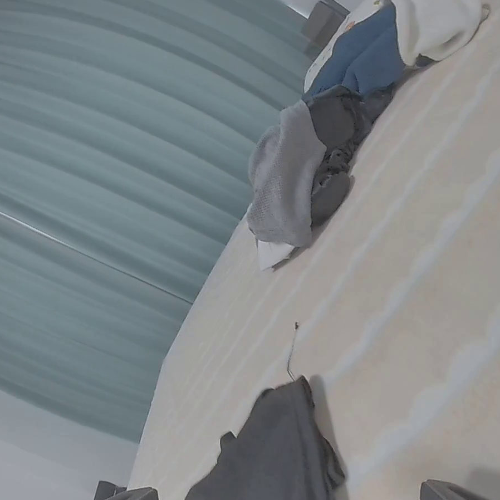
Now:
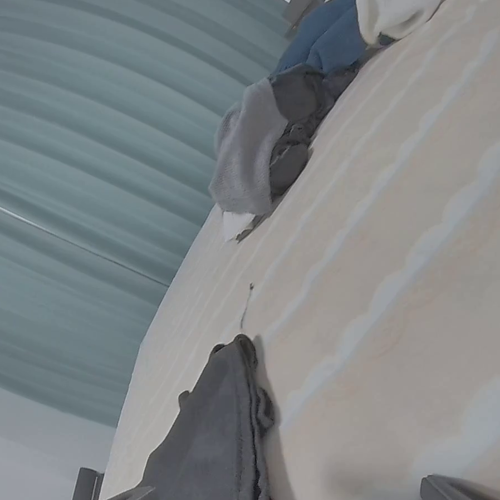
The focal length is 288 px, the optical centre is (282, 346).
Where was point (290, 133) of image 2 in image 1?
[330, 160]
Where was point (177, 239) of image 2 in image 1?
[199, 256]
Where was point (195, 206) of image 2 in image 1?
[218, 224]
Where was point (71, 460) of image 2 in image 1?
[89, 472]
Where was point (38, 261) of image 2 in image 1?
[60, 277]
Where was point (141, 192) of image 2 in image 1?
[163, 210]
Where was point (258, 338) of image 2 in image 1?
[316, 380]
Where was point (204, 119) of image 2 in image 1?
[224, 136]
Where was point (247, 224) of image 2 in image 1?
[285, 255]
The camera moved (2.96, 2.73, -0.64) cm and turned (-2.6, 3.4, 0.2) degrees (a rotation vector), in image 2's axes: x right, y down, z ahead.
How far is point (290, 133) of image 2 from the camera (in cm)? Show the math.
Match in image 1: (330, 160)
Lens distortion: too large to triangulate
Estimated depth ≈ 33.0 cm
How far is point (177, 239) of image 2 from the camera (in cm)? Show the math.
Match in image 1: (199, 256)
Lens distortion: too large to triangulate
Estimated depth ≈ 155.7 cm
